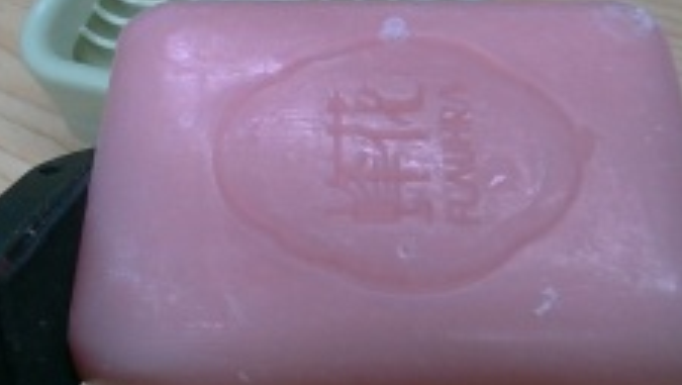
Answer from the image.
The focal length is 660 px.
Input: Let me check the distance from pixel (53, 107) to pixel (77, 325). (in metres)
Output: It comes to 0.149 m.
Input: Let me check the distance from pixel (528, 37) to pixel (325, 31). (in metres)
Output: It comes to 0.025 m.
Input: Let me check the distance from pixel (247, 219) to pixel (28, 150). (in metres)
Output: It comes to 0.149 m.
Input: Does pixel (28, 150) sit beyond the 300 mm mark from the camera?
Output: no
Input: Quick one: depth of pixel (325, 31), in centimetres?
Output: That's 8.1 cm.
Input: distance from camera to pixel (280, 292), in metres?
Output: I'd estimate 0.071 m.
